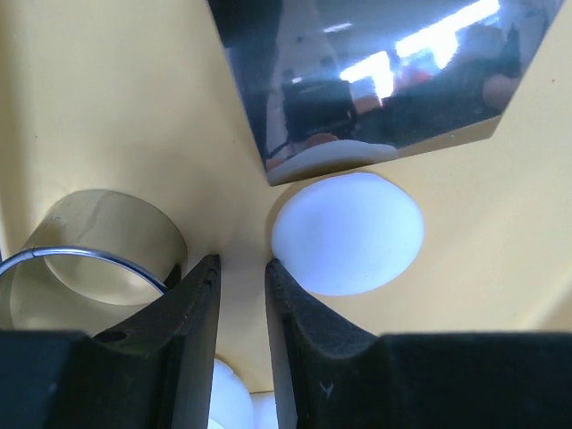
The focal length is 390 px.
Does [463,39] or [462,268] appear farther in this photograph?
[462,268]

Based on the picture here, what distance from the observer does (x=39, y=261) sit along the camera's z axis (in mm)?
131

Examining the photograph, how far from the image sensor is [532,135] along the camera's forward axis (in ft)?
0.423

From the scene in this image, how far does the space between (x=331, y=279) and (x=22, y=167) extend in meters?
0.114

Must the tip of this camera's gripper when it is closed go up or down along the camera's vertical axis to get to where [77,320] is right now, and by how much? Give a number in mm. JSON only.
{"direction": "down", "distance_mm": 20}

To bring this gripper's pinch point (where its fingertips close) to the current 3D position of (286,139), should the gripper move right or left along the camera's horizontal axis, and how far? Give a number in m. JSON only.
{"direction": "right", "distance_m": 0.018}

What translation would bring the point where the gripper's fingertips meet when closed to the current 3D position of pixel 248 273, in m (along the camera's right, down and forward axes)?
(0.003, 0.004, 0.003)

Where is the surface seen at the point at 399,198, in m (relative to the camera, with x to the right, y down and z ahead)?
(0.037, -0.005, 0.133)

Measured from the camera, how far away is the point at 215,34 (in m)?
0.104

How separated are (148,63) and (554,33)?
11.2cm

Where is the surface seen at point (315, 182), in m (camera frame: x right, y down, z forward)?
(0.009, -0.011, 0.132)

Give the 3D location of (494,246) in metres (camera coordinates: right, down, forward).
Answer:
(0.078, 0.012, 0.152)

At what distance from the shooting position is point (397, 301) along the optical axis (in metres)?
0.165

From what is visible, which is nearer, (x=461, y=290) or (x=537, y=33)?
(x=537, y=33)

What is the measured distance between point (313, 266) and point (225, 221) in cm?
3.6

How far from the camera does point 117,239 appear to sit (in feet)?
0.370

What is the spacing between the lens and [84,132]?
0.115 metres

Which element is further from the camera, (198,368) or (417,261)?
(417,261)

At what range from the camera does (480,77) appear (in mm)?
113

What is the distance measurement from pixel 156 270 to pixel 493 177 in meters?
0.115

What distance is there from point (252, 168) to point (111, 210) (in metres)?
0.048

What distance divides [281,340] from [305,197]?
0.183 ft

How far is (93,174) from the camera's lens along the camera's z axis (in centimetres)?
12.3

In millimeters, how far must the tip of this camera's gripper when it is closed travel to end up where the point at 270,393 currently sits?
87

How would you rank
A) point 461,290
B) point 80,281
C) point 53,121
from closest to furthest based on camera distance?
point 53,121
point 80,281
point 461,290

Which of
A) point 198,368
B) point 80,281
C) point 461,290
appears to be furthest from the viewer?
point 461,290

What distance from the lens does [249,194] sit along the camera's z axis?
0.132 meters
